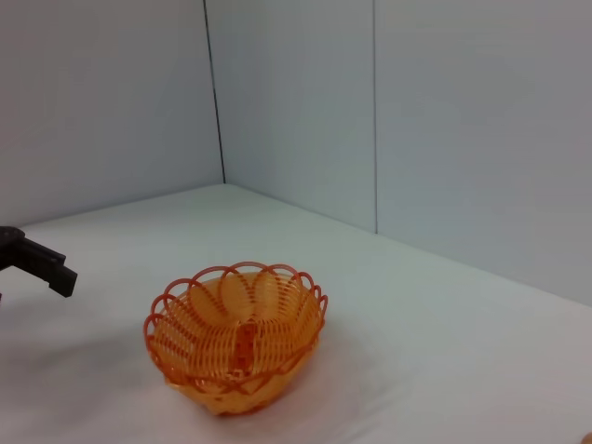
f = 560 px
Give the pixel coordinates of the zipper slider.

zipper slider not found

Along the viewing direction, how far away is the spot at pixel 414,258, in centimeters?

60.8

20 cm: is the basket at 236,343 farther than that from the camera?

yes

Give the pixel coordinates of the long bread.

not in frame

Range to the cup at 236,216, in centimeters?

can't see any cup

Tell me the distance from the camera to the spot at pixel 539,401. Answer in centimeters.

36.8

